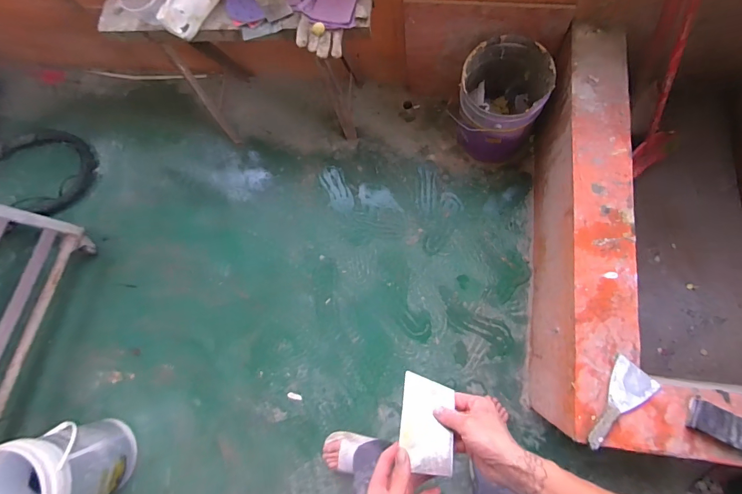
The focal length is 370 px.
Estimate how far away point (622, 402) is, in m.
0.88
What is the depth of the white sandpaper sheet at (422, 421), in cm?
52.1
